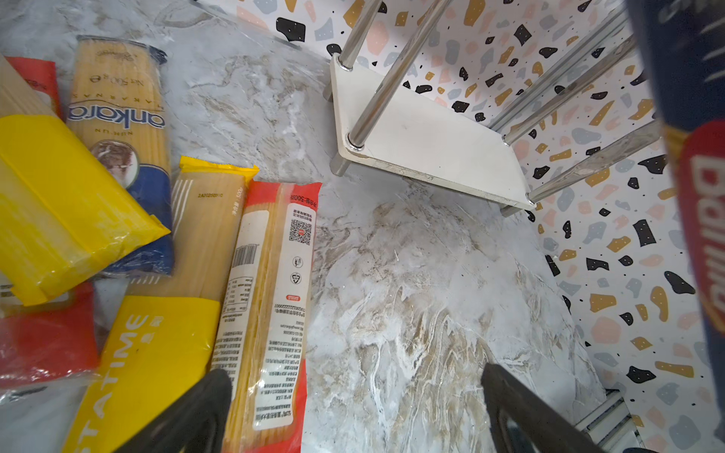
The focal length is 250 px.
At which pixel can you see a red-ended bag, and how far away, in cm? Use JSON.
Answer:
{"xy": [274, 293], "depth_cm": 23.1}

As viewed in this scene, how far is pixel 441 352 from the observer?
377 mm

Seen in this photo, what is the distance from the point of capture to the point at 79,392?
0.197 m

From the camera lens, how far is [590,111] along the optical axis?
2.113 ft

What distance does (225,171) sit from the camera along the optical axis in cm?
28.2

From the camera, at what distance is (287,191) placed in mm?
278

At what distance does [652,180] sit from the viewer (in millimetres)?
552

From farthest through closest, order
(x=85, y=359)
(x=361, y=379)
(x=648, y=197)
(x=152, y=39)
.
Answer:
(x=648, y=197) → (x=152, y=39) → (x=361, y=379) → (x=85, y=359)

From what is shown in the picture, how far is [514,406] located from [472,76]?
2.571 ft

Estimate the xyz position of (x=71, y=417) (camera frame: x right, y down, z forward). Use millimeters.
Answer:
(-215, 125, 190)

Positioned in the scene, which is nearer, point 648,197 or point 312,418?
point 312,418

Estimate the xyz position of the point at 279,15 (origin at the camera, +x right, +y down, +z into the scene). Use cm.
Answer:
(-14.6, -38.9, 47.6)

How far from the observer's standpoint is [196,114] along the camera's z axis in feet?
1.093

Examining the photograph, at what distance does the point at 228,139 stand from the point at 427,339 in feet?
1.256

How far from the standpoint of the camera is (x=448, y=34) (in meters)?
0.565

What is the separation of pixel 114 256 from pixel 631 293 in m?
0.889

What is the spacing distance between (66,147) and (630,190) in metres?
0.935

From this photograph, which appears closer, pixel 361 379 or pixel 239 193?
pixel 239 193
